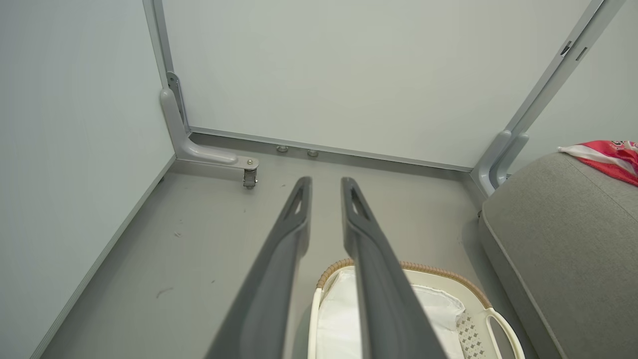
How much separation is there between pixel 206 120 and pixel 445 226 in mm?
799

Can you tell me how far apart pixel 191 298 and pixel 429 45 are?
78.9 cm

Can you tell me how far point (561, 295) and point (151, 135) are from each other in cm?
87.2

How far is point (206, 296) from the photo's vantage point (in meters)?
0.485

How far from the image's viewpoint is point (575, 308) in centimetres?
38.1

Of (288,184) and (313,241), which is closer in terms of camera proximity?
(313,241)

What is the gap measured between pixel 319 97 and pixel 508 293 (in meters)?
0.672

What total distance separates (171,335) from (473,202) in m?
0.937

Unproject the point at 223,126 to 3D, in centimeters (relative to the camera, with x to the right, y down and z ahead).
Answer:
(-30.0, -19.7, 74.6)

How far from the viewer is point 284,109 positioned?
70.5 centimetres

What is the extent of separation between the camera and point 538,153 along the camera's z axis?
79.1cm

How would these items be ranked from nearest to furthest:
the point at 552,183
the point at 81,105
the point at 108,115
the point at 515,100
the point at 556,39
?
1. the point at 81,105
2. the point at 108,115
3. the point at 552,183
4. the point at 556,39
5. the point at 515,100

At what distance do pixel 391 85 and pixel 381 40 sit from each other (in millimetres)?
119

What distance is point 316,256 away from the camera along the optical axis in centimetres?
59.2

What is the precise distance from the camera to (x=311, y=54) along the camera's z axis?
1.985 feet

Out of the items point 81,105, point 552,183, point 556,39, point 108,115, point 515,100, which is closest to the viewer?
point 81,105

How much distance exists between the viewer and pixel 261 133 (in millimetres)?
762

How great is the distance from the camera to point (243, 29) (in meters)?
0.566

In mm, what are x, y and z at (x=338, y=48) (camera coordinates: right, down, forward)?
(46, -352, 595)

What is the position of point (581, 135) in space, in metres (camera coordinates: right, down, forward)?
(0.846, -0.176, 0.736)

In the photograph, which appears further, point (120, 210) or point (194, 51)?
point (194, 51)

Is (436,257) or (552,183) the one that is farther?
(436,257)

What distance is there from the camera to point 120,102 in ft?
1.372
